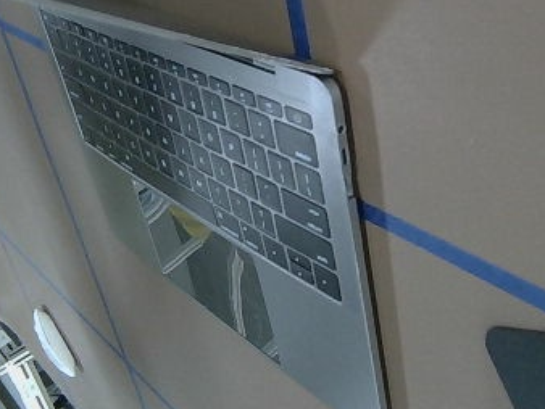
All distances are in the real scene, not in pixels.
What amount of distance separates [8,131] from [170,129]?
402 mm

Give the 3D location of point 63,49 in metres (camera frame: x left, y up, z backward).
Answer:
(0.139, 0.104, -0.495)

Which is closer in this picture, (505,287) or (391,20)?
(391,20)

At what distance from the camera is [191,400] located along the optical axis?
0.694m

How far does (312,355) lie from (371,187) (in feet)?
0.453

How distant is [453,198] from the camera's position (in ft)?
0.873

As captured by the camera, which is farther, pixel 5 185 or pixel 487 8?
pixel 5 185

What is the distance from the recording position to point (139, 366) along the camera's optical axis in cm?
79.7

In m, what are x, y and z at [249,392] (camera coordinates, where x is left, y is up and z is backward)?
(0.017, -0.137, -0.553)

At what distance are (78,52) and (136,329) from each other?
1.103ft

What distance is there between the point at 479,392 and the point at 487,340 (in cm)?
3.4

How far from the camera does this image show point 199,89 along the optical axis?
365 mm

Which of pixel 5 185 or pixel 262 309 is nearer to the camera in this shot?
pixel 262 309

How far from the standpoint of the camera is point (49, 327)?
3.590 feet

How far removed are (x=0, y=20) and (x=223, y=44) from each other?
0.348 meters

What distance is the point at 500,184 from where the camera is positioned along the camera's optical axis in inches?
9.61

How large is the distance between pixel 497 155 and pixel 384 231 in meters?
0.083

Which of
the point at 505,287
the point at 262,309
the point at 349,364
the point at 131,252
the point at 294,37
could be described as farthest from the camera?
the point at 131,252

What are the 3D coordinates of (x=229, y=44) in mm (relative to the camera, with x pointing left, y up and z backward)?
(19, 73, -336)

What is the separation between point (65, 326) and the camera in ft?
3.393

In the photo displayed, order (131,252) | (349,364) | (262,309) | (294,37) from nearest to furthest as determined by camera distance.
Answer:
1. (294,37)
2. (349,364)
3. (262,309)
4. (131,252)

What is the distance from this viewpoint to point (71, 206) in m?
0.705

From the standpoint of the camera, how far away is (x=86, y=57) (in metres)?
0.468
